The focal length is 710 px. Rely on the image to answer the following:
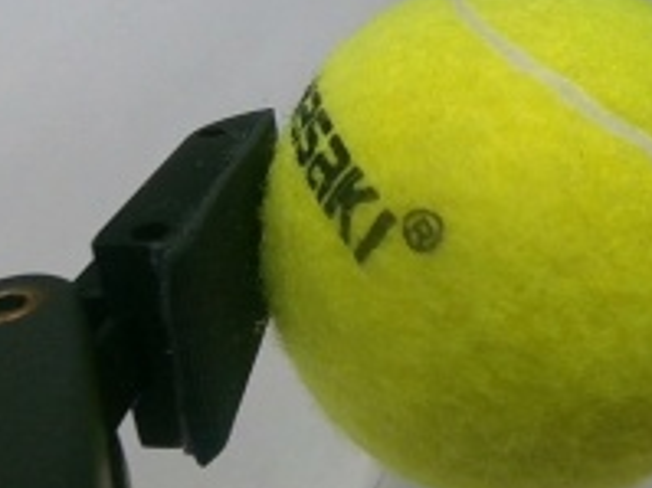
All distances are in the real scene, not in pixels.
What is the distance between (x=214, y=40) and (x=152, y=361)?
0.643ft

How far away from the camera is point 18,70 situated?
0.822 ft

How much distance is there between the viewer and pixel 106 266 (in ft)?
0.265

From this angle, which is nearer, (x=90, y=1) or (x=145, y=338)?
(x=145, y=338)

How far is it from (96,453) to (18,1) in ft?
0.801

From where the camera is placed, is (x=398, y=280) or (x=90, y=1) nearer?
(x=398, y=280)

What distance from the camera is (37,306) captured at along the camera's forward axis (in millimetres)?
79

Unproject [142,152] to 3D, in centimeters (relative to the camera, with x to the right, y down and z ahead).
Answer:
(-5.5, -2.9, 23.4)

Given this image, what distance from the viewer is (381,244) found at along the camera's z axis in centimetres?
7.7

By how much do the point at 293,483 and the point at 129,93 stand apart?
0.137 m

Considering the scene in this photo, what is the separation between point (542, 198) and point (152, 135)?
0.189 meters

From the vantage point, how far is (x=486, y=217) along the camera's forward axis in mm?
68

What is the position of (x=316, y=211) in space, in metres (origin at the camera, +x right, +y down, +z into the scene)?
(-0.001, -0.004, 0.085)

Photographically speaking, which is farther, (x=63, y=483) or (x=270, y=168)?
(x=270, y=168)

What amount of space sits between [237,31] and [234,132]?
0.562 ft

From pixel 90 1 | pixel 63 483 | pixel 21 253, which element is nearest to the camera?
pixel 63 483

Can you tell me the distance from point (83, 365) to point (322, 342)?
27 millimetres

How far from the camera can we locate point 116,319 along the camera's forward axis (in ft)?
0.271

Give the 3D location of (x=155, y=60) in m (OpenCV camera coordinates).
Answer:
(-0.056, -0.062, 0.254)

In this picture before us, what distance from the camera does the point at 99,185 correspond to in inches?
8.96

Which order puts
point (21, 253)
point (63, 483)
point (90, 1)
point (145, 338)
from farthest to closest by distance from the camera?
point (90, 1) → point (21, 253) → point (145, 338) → point (63, 483)

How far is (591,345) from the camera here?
0.067 meters

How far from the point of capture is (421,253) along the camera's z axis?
2.88 inches
